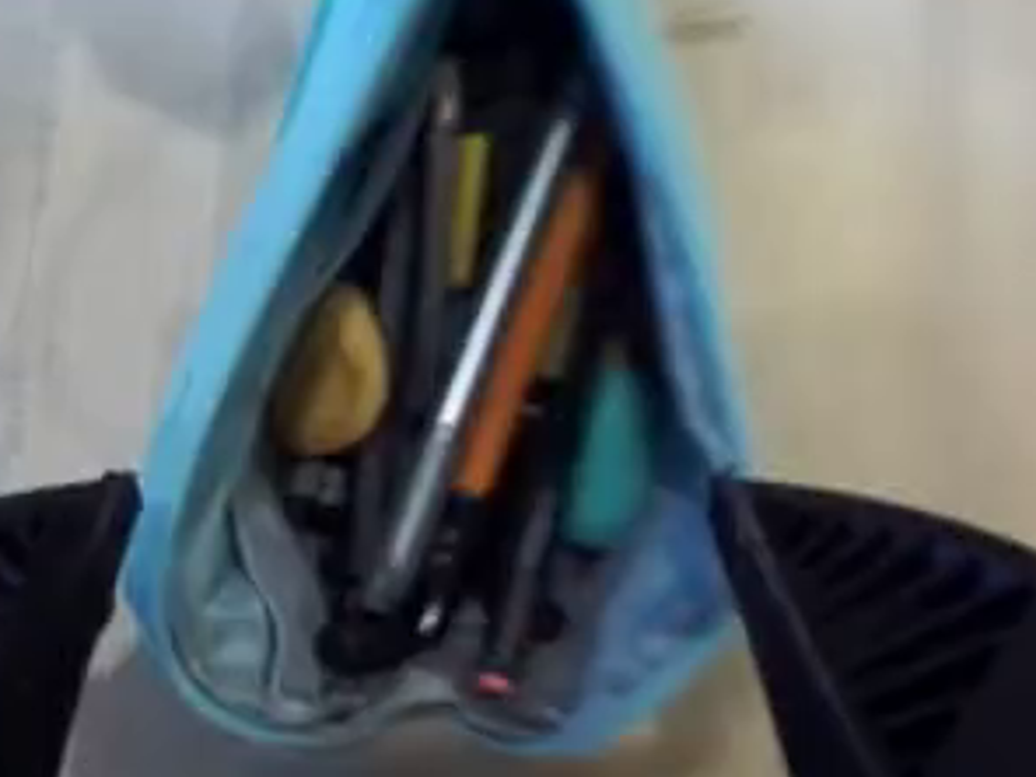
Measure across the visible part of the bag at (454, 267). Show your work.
Physical size ≈ 9.4 cm
Edges: (233, 244), (716, 296)
Apparent size = √((716 - 233)² + (296 - 244)²) = 486 px
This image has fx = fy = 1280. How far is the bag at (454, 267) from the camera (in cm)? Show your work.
Depth = focal length × physical size / apparent size = 1280 × 9.4 / 486 = 24.8 cm
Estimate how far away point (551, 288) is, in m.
0.295
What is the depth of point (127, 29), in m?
0.348
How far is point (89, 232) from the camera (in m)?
0.338
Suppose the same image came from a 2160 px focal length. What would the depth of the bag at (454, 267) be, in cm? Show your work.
Depth = focal length × physical size / apparent size = 2160 × 9.4 / 486 = 41.8 cm
